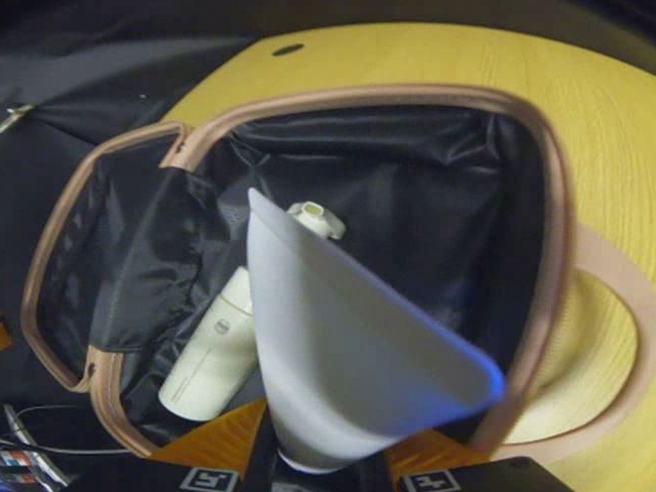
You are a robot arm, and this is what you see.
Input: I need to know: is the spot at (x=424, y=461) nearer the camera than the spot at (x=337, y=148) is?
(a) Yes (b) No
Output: a
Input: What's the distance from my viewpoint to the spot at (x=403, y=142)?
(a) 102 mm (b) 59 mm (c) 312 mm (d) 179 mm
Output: d
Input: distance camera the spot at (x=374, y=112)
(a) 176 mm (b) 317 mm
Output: a
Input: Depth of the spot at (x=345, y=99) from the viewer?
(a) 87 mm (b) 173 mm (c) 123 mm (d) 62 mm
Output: b
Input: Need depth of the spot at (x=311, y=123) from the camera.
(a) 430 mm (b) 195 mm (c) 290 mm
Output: b
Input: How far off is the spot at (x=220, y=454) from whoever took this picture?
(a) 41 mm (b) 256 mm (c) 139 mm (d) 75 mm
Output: d
